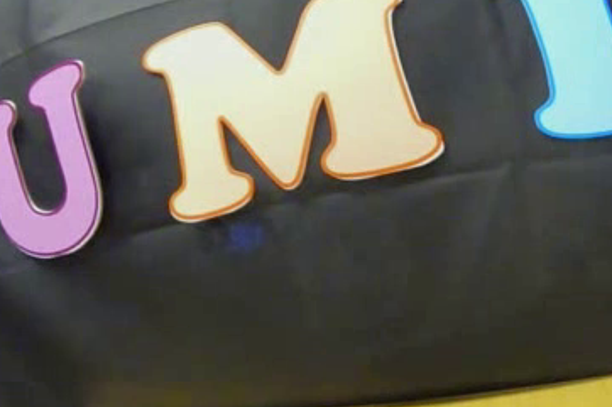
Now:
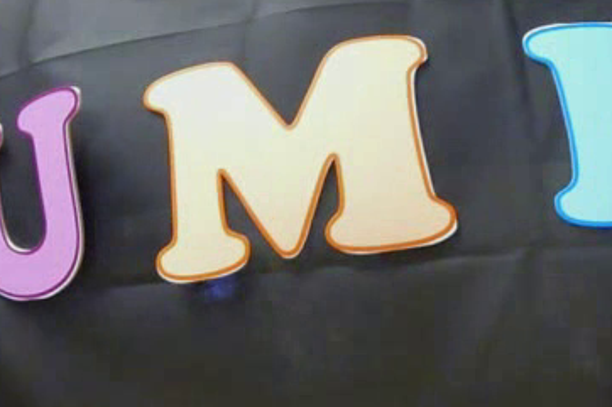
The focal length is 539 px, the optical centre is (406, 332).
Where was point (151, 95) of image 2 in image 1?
[149, 59]
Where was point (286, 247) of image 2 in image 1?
[287, 180]
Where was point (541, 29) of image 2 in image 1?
out of view
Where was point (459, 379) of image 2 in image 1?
[460, 291]
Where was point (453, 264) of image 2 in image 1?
[445, 182]
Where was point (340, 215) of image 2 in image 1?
[334, 146]
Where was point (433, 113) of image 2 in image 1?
[413, 48]
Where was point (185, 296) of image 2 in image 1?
[199, 235]
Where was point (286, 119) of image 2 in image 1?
[275, 65]
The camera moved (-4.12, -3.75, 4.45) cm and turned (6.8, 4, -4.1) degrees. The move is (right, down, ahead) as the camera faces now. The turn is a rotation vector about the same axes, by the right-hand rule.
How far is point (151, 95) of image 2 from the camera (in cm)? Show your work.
Match in image 1: (149, 59)
Lens distortion: too large to triangulate
Estimated depth: about 59.1 cm
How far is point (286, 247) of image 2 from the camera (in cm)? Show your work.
Match in image 1: (287, 180)
Lens distortion: too large to triangulate
Estimated depth: about 62.7 cm
